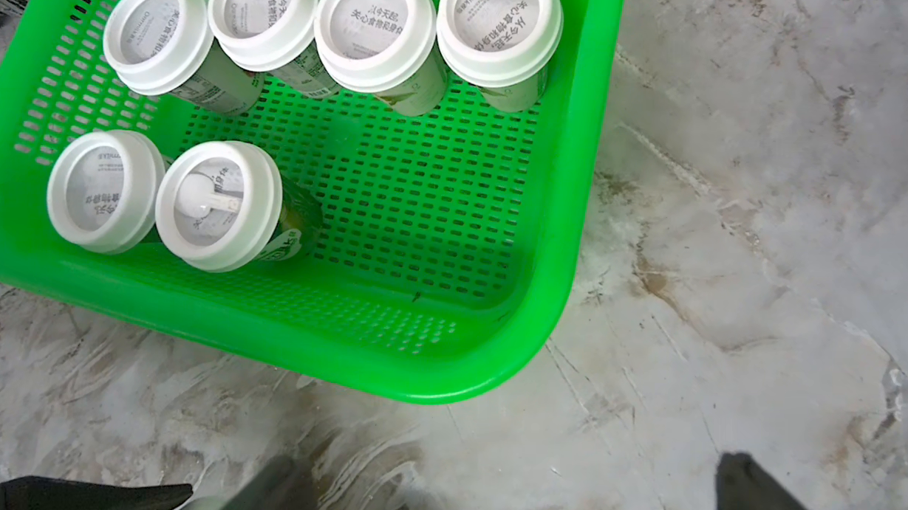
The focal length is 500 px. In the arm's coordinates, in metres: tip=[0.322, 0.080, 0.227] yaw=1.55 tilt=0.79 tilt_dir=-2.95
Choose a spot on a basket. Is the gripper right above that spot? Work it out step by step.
Basket: pixel (352, 362)
Going straight down, the gripper lands at: (590, 403)
Gap right in the picture ≈ -0.100 m
Gap up in the picture ≈ 0.020 m
Picture right, in the arm's axes = (cos(yaw), sin(yaw)) = (cos(1.55), sin(1.55)) = (0.021, 1.000)
Picture up, in the arm's axes = (-sin(yaw), cos(yaw)) = (-1.000, 0.021)
Move = gap right * picture right + gap up * picture up = -0.100 * (0.021, 1.000) + 0.020 * (-1.000, 0.021) = (-0.022, -0.100) m
Target = tip + move = (0.322, 0.080) + (-0.022, -0.100) = (0.300, -0.020) m
Distance to move = sqrt((-0.022)^2 + (-0.100)^2) = 0.102 m
Lined up (within 0.02 m)? 0.102 >= 0.02, so no
